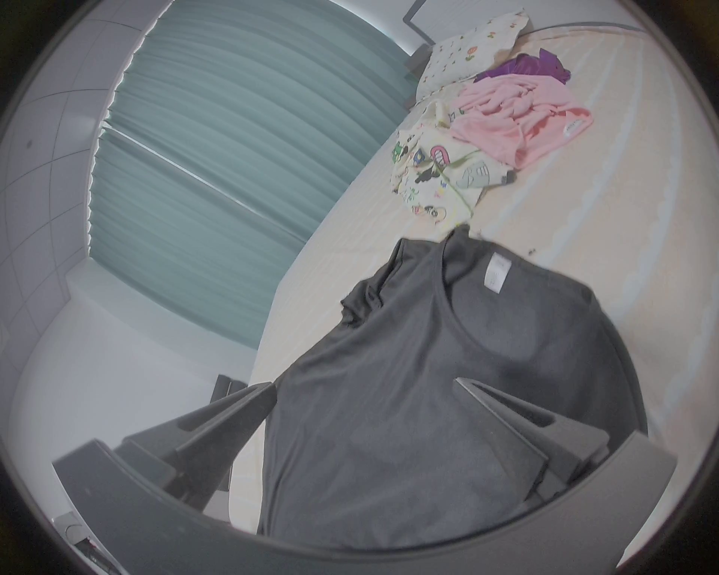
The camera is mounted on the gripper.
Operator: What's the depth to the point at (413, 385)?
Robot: 0.18m
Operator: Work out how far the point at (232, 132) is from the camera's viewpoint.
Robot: 1.02m
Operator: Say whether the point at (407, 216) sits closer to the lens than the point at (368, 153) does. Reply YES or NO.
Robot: YES
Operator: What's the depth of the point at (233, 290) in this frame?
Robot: 1.79m
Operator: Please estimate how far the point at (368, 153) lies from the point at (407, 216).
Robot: 1.31m
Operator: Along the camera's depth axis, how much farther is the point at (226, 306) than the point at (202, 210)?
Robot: 0.58m
